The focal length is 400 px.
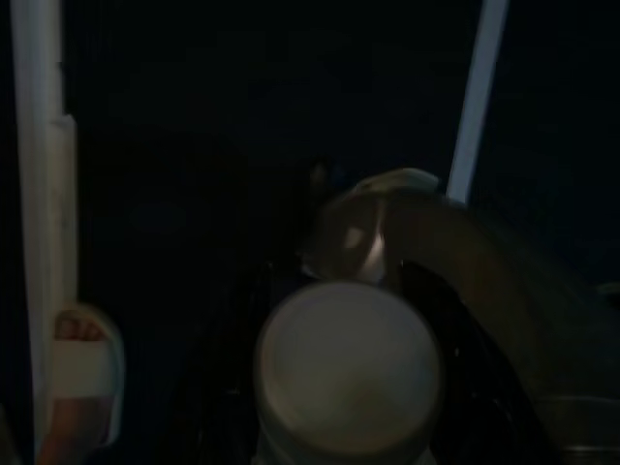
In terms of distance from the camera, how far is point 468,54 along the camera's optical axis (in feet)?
1.951

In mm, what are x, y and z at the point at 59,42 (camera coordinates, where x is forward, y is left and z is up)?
(535, 345, 262)

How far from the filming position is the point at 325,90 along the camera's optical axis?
1.946 ft

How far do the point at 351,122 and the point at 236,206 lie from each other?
0.714ft

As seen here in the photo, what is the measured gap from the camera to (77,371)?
0.583m

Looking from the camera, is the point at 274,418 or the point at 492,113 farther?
the point at 492,113

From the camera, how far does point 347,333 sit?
0.078 meters

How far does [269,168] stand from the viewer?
0.593m

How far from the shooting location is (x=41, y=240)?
0.573m

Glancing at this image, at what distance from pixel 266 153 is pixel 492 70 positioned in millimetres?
372

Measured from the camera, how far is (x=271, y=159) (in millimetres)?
590

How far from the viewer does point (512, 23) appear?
591mm

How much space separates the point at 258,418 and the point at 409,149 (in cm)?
60.0

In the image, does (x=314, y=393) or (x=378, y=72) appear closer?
(x=314, y=393)

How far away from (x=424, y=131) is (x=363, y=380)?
60.2 centimetres

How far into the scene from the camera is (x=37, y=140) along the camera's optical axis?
546mm

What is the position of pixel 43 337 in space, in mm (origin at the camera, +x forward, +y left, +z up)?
(603, 413, -160)

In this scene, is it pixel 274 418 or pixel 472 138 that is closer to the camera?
pixel 274 418

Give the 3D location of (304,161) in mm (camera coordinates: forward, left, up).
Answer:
(593, 10, 108)

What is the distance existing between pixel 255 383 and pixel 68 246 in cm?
63.3

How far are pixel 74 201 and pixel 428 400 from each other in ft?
2.110
